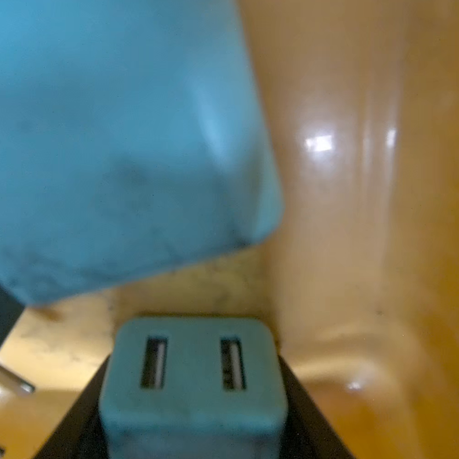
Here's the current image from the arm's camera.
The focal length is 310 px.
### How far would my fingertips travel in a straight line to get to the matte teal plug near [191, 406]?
2.5 cm

